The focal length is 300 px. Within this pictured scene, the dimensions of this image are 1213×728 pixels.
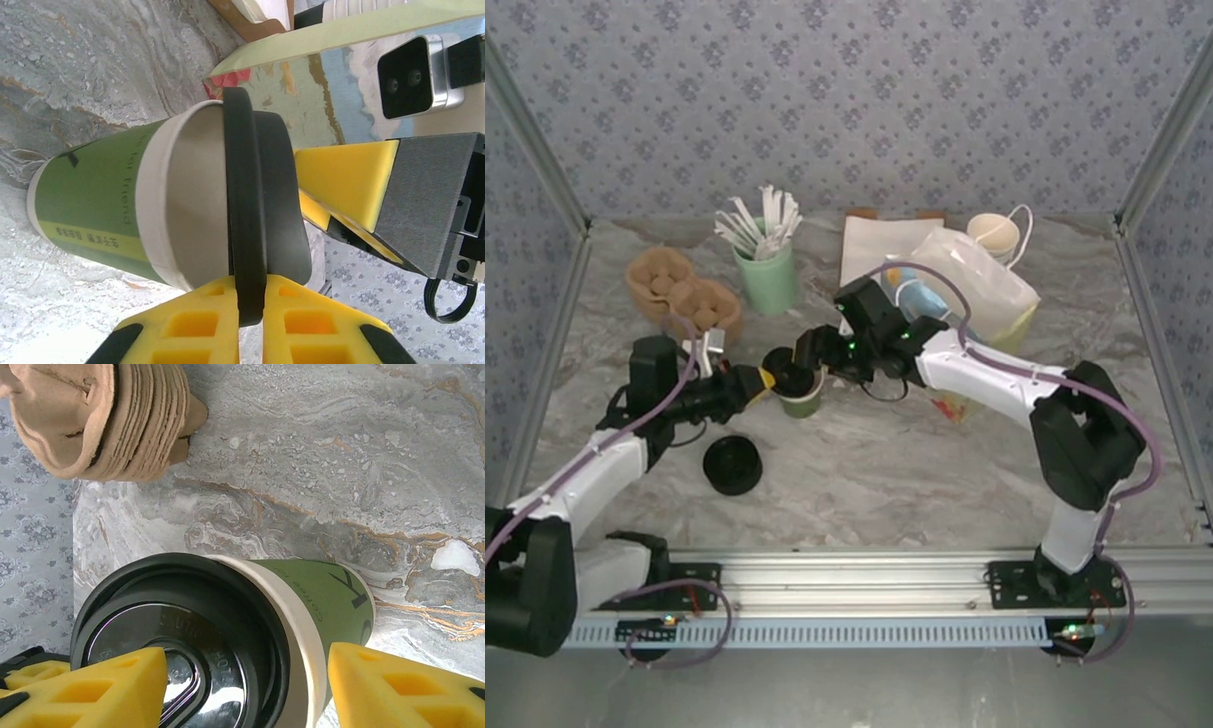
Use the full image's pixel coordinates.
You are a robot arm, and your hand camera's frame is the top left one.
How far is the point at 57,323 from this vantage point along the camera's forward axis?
172 millimetres

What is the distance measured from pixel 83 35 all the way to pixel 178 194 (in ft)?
0.529

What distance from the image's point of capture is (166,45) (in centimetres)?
26.3

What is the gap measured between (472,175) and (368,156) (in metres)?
0.052

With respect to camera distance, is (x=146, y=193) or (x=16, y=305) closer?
(x=146, y=193)

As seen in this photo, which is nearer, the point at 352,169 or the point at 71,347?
the point at 352,169

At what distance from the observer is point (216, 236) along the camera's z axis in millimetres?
110

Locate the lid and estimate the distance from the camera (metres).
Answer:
[250, 197], 0.077 metres

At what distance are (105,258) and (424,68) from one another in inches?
7.30

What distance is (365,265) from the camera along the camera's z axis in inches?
30.43

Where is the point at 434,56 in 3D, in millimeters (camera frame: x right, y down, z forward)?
(99, -66, 155)

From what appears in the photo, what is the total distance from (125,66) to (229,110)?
0.171 meters

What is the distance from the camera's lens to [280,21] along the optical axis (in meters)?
0.380

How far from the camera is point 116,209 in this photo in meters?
0.105

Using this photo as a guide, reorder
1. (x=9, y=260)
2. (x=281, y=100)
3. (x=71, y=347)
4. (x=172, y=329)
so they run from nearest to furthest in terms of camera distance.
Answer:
(x=172, y=329), (x=9, y=260), (x=71, y=347), (x=281, y=100)

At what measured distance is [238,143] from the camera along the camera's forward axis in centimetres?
8.2

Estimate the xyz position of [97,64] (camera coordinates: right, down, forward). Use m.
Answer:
(-0.101, -0.080, 0.201)

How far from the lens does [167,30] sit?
10.41 inches
